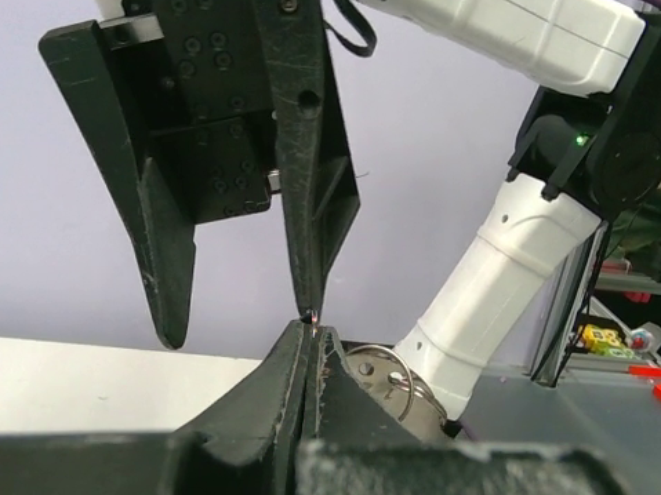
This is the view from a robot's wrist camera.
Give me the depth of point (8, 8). approximately 616mm
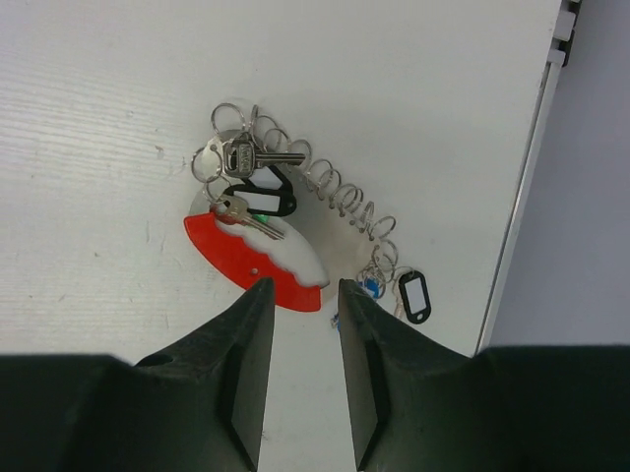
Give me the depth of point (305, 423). approximately 323mm
